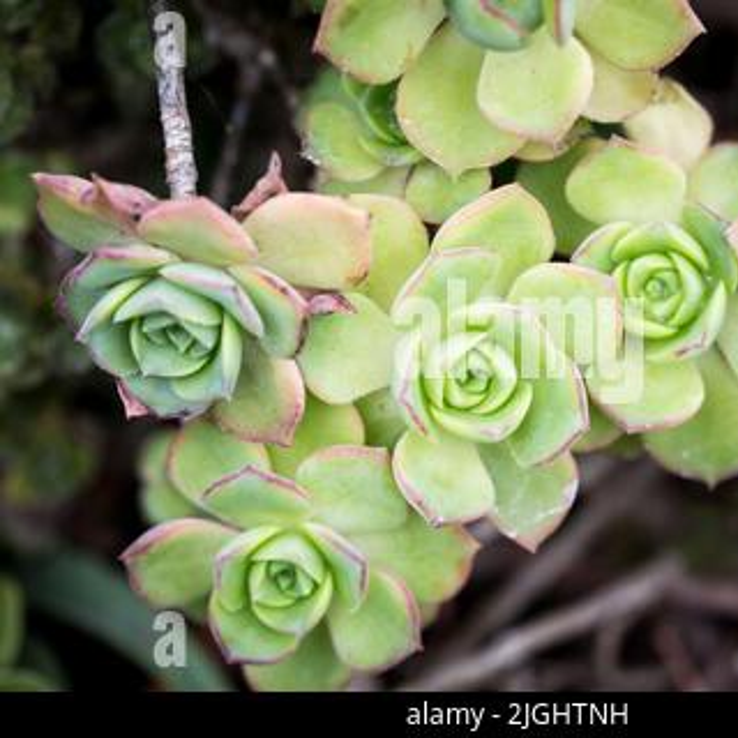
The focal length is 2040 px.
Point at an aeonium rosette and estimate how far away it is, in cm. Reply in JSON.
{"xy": [471, 370], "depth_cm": 45.2}
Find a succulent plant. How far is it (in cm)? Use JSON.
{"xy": [674, 284], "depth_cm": 47.0}
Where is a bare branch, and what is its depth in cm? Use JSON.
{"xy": [556, 628], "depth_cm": 62.5}
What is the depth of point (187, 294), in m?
0.438
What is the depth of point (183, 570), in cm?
49.0
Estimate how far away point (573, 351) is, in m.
0.461
